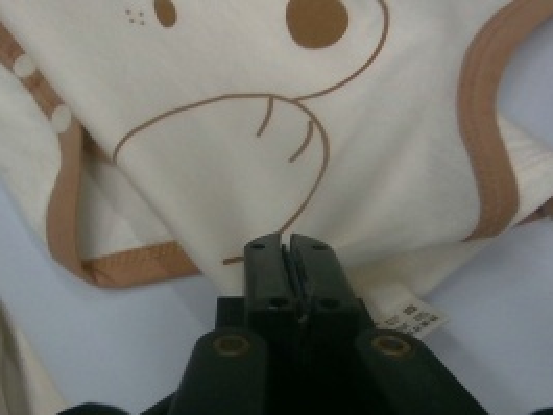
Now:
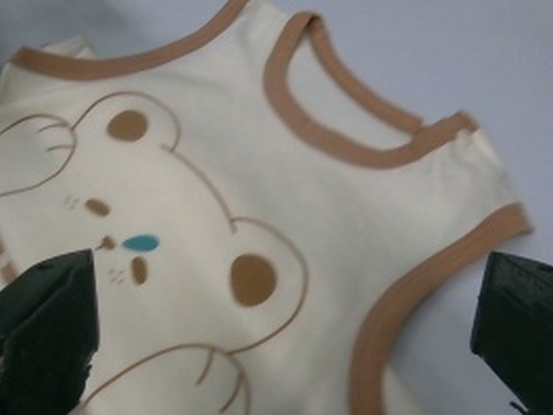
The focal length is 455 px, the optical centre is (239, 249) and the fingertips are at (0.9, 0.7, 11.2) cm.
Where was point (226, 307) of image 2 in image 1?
[286, 51]
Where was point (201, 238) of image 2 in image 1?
out of view
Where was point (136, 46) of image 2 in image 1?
out of view
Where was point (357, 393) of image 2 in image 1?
[471, 123]
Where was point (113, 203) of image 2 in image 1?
out of view
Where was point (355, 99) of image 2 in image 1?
out of view
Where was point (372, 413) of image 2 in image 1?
[492, 144]
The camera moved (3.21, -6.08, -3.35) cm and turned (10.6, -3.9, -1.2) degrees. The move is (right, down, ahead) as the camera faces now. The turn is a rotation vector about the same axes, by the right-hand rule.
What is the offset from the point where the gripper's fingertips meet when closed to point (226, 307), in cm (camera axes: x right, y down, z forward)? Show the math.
Match in image 1: (286, 51)
Lens distortion: small
Corrected for the turn = (286, 51) rotated by (-10.6, 3.9, 1.2) degrees = (317, 145)
Parallax in y = 145 - 307 = -162 px
Pixels from centre = 145 - 249 = -104 px
Depth = (focal length * move down - pixels from centre * move ahead) / parallax = (455 * (-6.08) - (-104) * (-3.35)) / (-162) = (-2766.4 - 348.4) / (-162) = -3114.8 / (-162) = 19.2 cm
Right of the camera = (x - centre x) * depth / focal length = (226 - 239) * 19.2 / 455 = -0.5 cm
Down from the camera = (y - centre y) * depth / focal length = (307 - 249) * 19.2 / 455 = 2.4 cm
From the fingertips = (right, down, depth) - fingertips = (-0.5, 2.4, 19.2) - (0.9, 0.7, 11.2) = (-1.4, 1.7, 8.0) cm
Would closing now pinch that exact spot? no
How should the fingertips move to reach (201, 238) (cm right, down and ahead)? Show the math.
Match in image 1: out of view, so can't triangulate
Estimated depth: about 20.7 cm
Right of the camera = (x - centre x) * depth / focal length = (201 - 239) * 20.7 / 455 = -1.7 cm
Down from the camera = (y - centre y) * depth / focal length = (238 - 249) * 20.7 / 455 = -0.5 cm
From the fingertips = (right, down, depth) - fingertips = (-1.7, -0.5, 20.7) - (0.9, 0.7, 11.2) = (-2.6, -1.2, 9.5) cm
Would closing now pinch that exact spot? no
